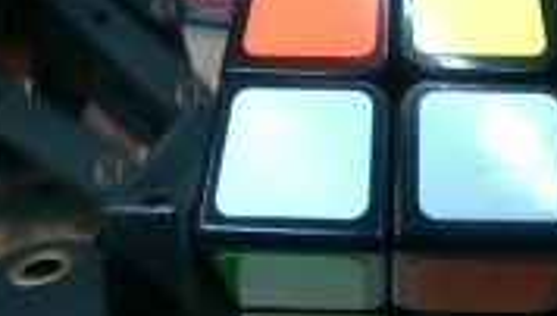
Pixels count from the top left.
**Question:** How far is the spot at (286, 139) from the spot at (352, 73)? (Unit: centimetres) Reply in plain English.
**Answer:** Taking depth into account, the spot at (286, 139) and the spot at (352, 73) are 0.9 centimetres apart.

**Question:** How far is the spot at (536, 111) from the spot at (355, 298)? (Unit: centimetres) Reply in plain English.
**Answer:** Taking depth into account, the spot at (536, 111) and the spot at (355, 298) are 2.5 centimetres apart.

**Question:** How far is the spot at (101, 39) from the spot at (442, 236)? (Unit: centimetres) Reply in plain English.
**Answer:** Taking depth into account, the spot at (101, 39) and the spot at (442, 236) are 9.9 centimetres apart.

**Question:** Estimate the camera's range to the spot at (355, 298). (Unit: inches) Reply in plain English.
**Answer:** The distance between the lens and the spot at (355, 298) is 2.6 inches.

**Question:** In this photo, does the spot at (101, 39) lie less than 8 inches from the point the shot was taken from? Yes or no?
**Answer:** Yes.

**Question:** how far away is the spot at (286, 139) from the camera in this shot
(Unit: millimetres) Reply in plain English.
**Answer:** The spot at (286, 139) sits 63 millimetres from the camera.

